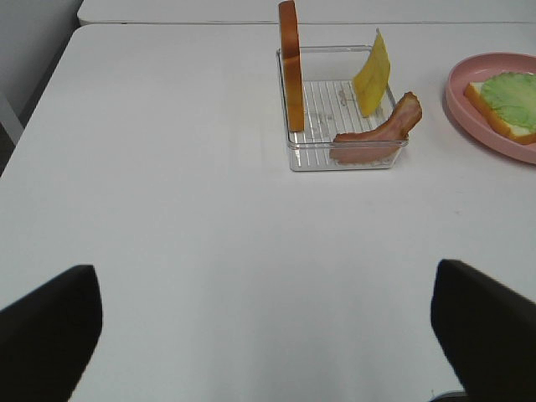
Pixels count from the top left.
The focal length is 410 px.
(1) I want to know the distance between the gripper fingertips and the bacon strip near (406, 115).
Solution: 379 millimetres
